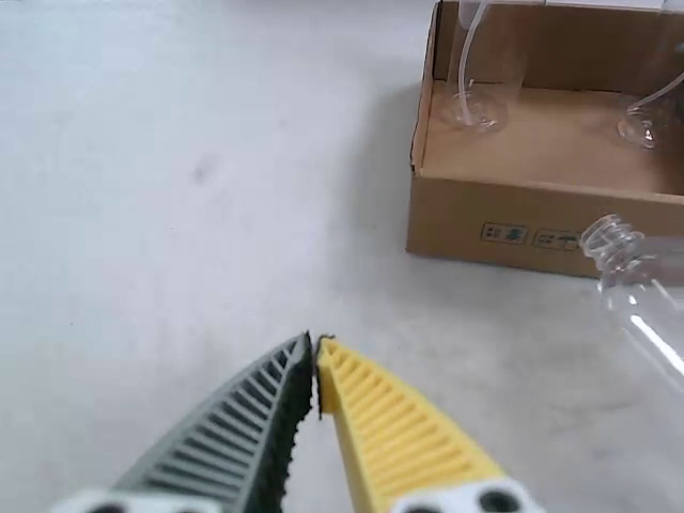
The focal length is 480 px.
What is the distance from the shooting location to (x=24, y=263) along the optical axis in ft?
0.90

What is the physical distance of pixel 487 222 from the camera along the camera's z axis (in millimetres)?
225

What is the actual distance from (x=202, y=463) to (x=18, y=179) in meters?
0.31

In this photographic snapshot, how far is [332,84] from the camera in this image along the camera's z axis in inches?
13.97

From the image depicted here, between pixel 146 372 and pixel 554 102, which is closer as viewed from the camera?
pixel 146 372

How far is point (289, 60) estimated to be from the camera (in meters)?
0.38

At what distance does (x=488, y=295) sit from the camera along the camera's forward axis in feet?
0.79

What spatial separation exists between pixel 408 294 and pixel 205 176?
15.3 cm

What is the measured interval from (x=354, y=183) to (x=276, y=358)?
187 millimetres

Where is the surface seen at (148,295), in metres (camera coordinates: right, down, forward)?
(-0.104, 0.020, 0.256)

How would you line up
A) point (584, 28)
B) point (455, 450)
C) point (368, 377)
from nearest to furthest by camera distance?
point (455, 450), point (368, 377), point (584, 28)

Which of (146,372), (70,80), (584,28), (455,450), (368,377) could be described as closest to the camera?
(455,450)

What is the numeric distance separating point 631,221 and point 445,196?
0.08 m

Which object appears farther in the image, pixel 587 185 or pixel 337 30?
pixel 337 30

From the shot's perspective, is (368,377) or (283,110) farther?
(283,110)

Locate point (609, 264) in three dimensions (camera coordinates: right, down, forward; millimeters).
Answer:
(123, 3, 224)

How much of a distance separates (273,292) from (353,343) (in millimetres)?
52

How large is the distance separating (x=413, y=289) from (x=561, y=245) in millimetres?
72

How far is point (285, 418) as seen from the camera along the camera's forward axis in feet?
0.34

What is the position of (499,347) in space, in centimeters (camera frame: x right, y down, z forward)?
(7.2, 4.1, 22.2)

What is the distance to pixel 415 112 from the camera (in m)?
0.33

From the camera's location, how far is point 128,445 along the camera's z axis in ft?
0.69

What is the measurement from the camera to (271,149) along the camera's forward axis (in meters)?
0.32
